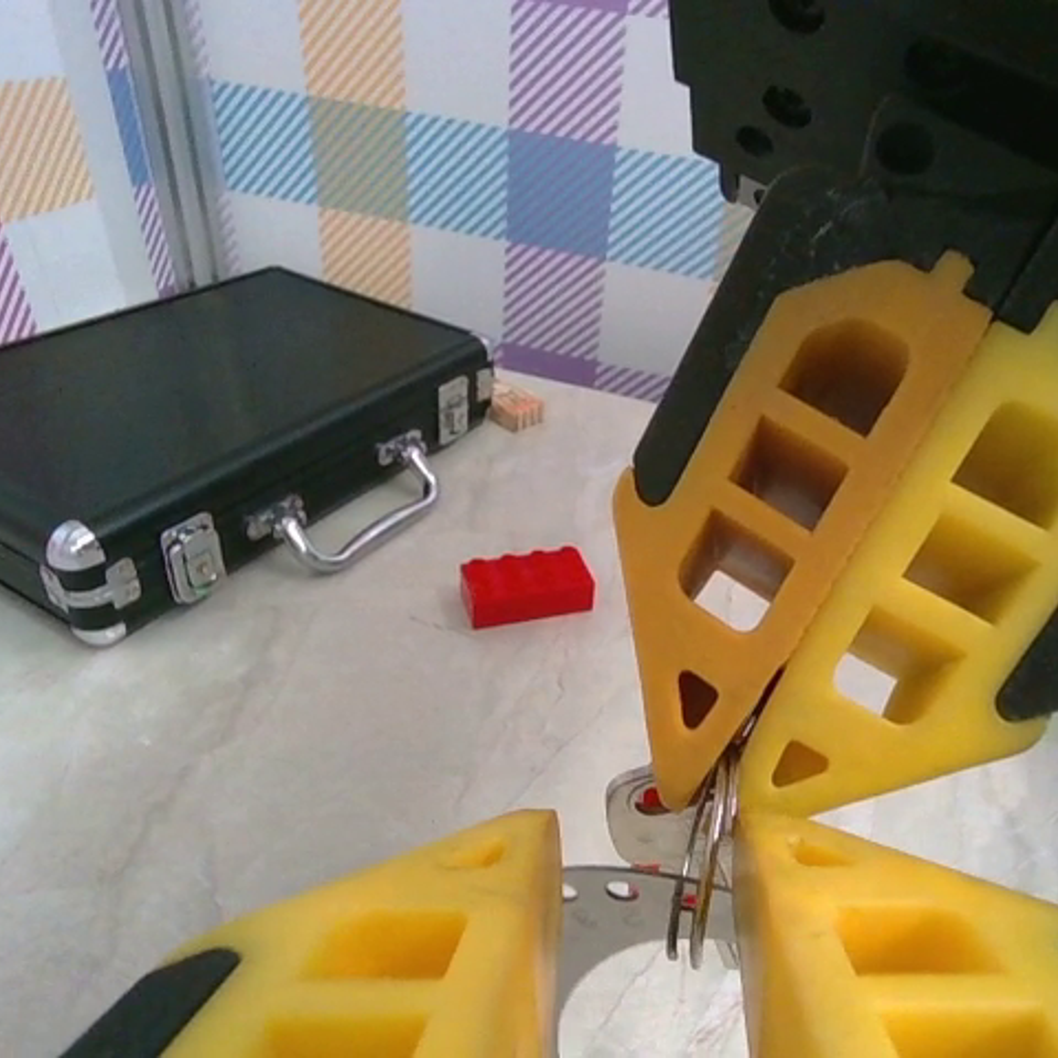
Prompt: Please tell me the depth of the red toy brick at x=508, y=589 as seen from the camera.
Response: 17.1in, roughly.

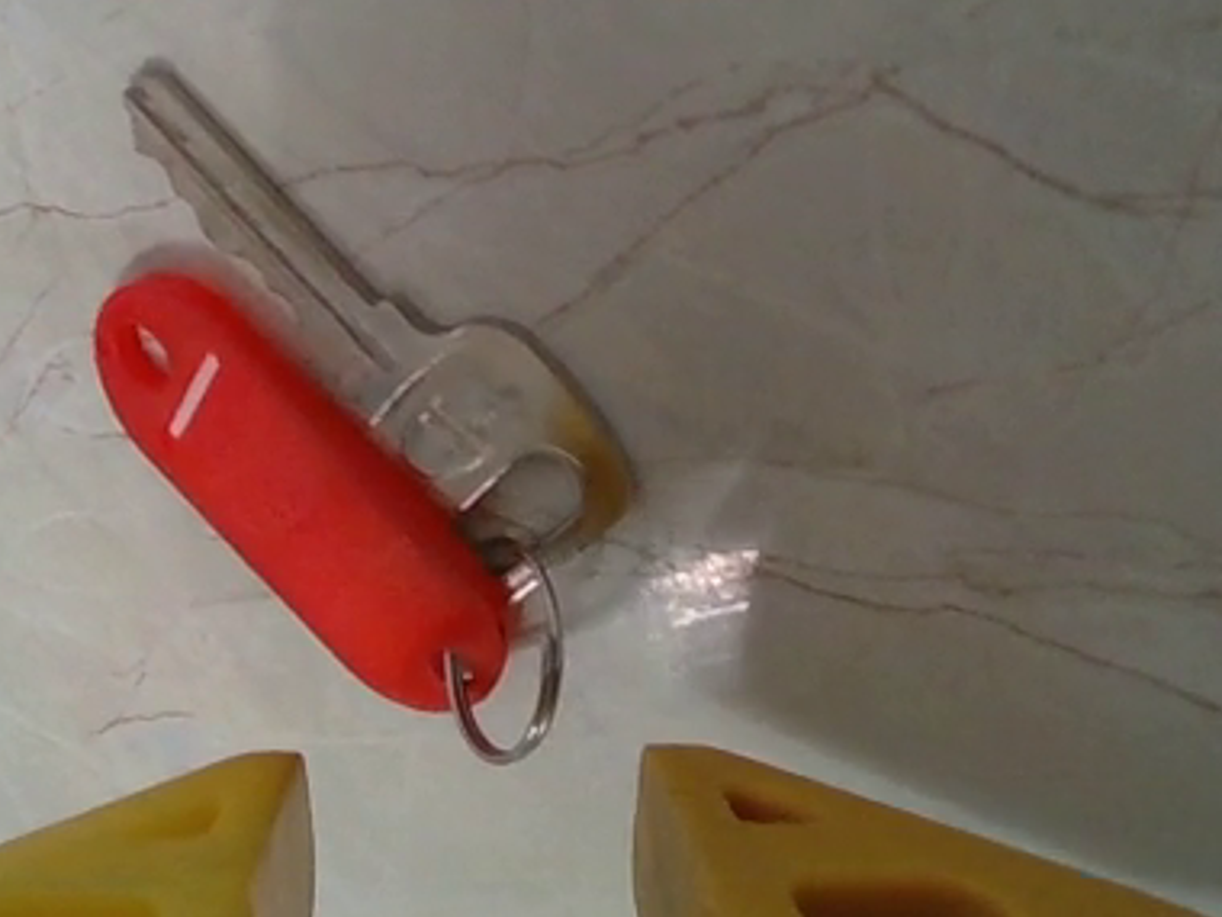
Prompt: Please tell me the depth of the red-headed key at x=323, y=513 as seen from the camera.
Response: 4.3in, roughly.

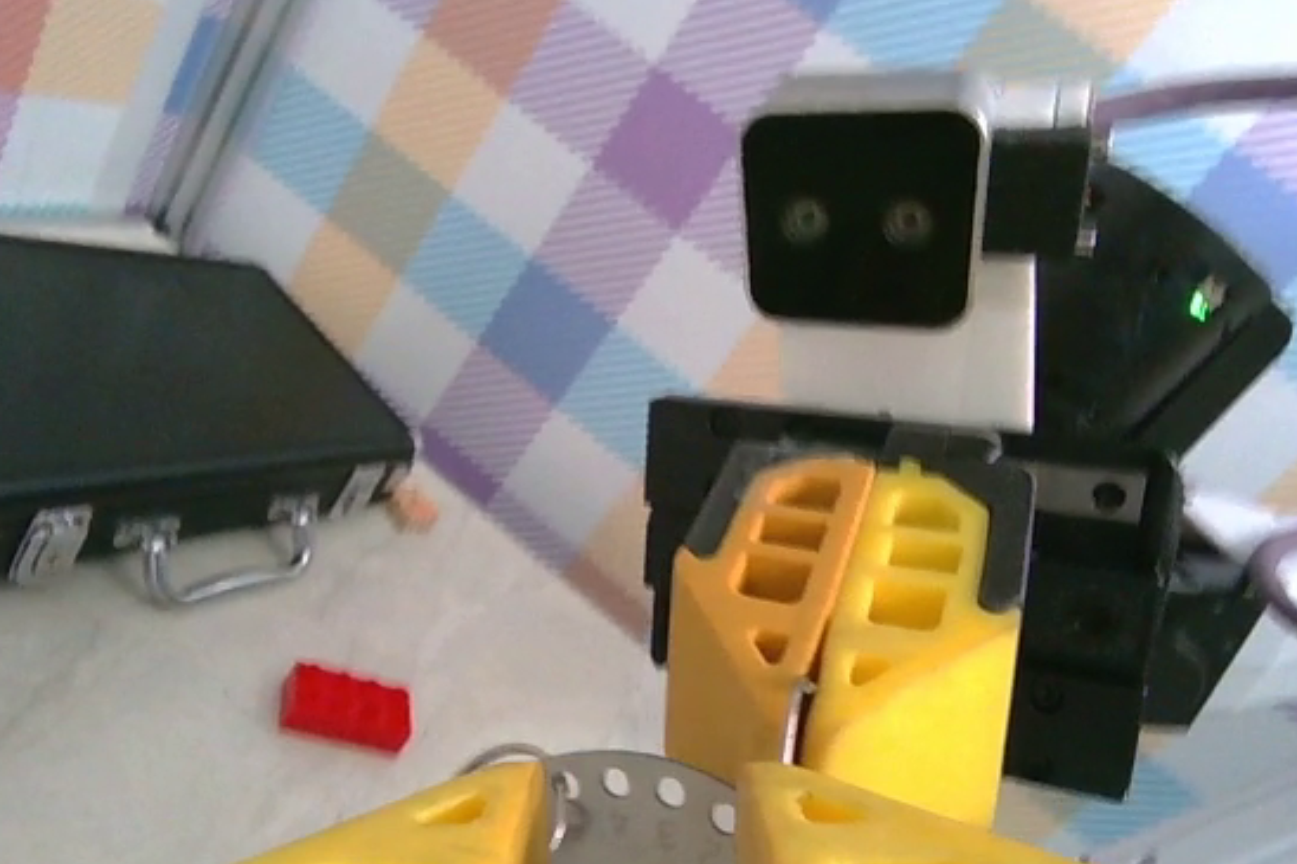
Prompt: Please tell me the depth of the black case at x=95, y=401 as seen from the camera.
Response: 18.2in, roughly.

